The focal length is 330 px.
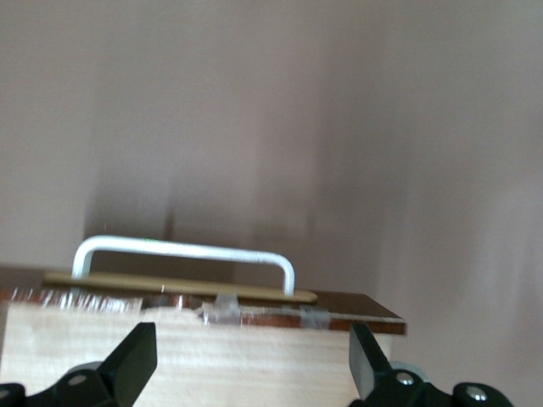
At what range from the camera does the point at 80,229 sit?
38.0cm

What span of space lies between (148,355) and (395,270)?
1.159 feet

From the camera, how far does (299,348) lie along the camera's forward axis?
295 millimetres

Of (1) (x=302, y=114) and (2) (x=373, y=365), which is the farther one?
(1) (x=302, y=114)

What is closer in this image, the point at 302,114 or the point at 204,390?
the point at 204,390

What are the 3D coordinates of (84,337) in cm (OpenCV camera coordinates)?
(-16.0, 10.9, 27.5)

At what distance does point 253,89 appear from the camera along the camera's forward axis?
1.286ft

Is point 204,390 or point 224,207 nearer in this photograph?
point 204,390

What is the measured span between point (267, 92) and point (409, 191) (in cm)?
21.7

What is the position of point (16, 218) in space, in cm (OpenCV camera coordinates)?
(-29.4, 1.3, 37.2)

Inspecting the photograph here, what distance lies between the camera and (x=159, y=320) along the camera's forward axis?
0.908 feet

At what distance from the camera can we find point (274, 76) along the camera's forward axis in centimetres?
39.4

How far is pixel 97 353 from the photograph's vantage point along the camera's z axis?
0.905ft

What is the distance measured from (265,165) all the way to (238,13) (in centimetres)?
18.1

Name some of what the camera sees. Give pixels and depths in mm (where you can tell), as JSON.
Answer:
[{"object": "handle", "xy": [182, 251]}, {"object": "tray", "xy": [204, 356], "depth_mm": 287}]

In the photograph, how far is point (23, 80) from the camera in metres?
0.36

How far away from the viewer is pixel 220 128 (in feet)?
1.28

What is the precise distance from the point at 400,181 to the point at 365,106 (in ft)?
0.34
